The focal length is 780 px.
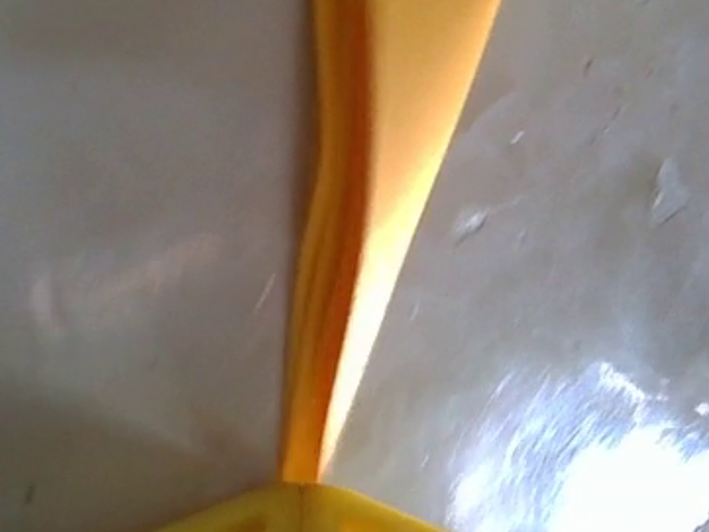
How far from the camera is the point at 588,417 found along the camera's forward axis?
14.9cm

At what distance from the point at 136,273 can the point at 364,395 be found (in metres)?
0.039

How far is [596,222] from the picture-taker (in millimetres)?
136

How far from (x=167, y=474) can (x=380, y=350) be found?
0.033 metres

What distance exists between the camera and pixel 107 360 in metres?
0.073

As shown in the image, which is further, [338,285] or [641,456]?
[641,456]

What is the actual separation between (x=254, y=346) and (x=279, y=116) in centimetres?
2.5

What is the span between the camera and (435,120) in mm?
97

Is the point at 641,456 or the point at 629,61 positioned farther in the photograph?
the point at 641,456

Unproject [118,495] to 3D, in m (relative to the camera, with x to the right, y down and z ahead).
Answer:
(-0.024, 0.023, 0.077)

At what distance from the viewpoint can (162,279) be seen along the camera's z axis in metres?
0.075

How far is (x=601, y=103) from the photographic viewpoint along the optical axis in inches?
5.07

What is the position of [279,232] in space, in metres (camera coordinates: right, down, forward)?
(-0.008, -0.004, 0.085)

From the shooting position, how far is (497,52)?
0.106 metres

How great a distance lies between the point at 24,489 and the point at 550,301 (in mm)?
89

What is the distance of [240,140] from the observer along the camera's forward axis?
0.258 feet

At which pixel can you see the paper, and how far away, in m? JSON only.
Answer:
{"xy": [415, 2], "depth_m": 0.090}

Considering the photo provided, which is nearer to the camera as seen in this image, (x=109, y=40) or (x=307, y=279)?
(x=109, y=40)
